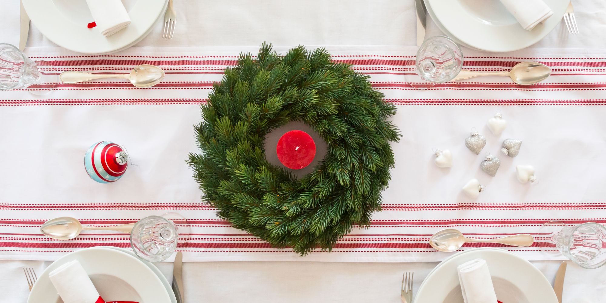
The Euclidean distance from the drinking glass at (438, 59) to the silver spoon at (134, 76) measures 57.6 centimeters.
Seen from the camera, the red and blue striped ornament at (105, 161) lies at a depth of 71.3 centimeters.
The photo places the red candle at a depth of 66.2 centimeters.
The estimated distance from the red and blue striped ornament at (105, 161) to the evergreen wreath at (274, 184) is 31.4 centimeters.
